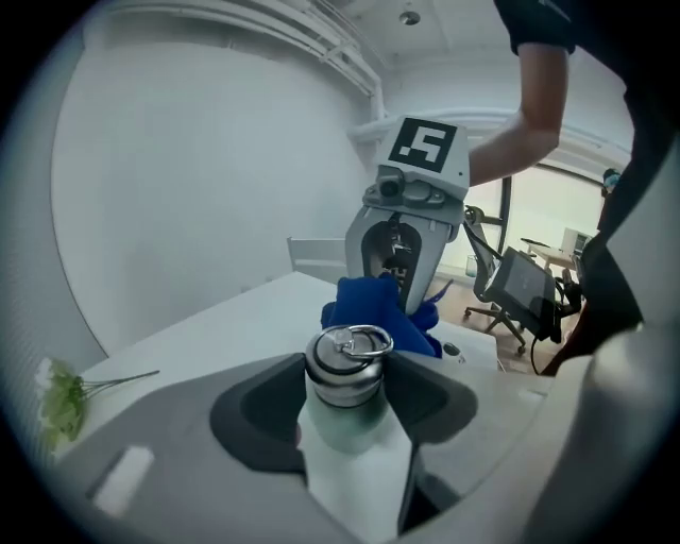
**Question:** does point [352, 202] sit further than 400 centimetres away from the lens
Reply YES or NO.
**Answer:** NO.

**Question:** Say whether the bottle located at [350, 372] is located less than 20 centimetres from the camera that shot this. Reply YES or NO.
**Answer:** YES.

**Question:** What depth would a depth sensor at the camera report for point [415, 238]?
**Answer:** Approximately 14.8 centimetres.

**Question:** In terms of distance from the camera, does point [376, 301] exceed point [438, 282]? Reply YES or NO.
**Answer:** NO.

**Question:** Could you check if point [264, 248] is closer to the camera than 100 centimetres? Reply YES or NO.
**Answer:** NO.

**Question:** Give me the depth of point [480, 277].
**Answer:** Approximately 116.3 centimetres.

